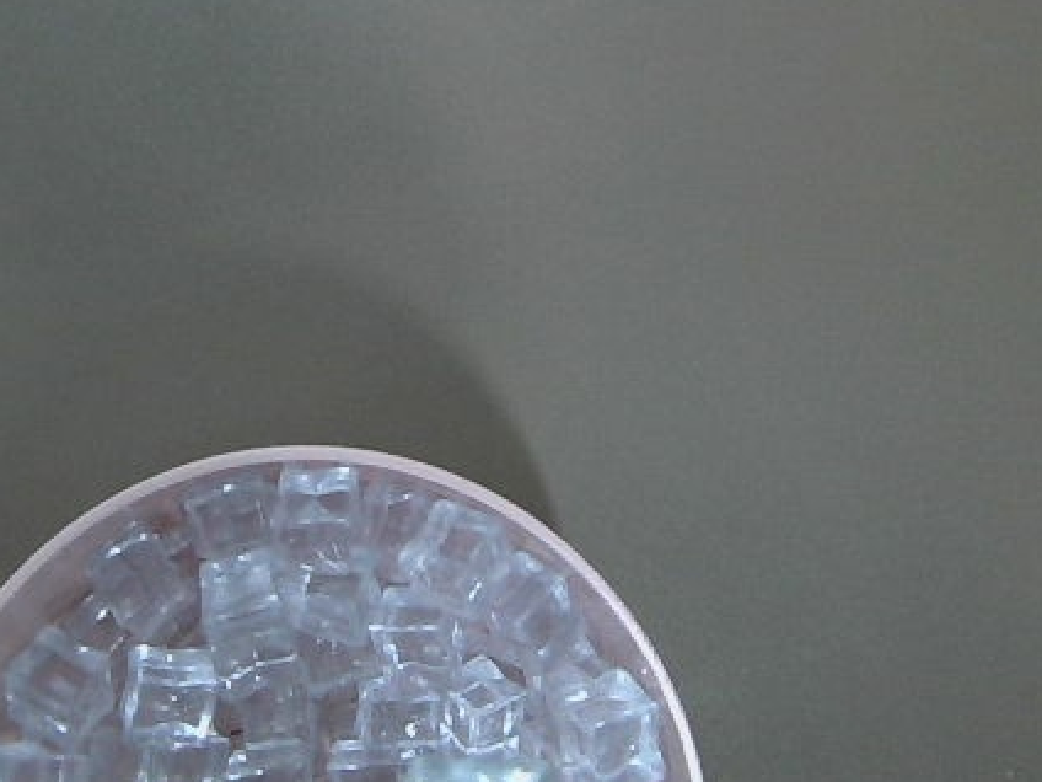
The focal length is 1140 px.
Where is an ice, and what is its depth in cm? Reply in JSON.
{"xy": [57, 679], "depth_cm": 31.7}
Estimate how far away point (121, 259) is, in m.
0.38
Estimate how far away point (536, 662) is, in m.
0.31
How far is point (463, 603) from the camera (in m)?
0.32
